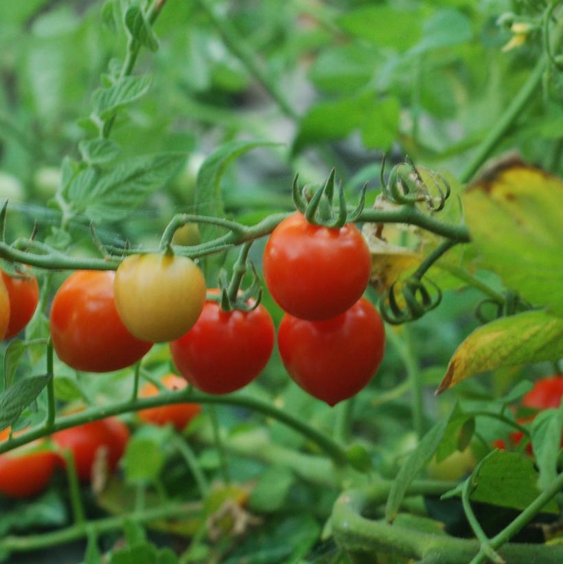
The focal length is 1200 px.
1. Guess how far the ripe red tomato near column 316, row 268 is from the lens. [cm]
Approx. 34.0 cm
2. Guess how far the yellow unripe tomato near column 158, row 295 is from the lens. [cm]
Approx. 32.8 cm
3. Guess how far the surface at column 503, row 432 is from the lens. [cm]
Approx. 44.1 cm
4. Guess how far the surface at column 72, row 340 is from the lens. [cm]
Approx. 36.5 cm
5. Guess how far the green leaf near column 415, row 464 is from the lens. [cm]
Approx. 37.8 cm
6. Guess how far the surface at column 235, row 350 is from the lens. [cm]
Approx. 38.1 cm
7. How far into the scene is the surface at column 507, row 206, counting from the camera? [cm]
Approx. 31.3 cm
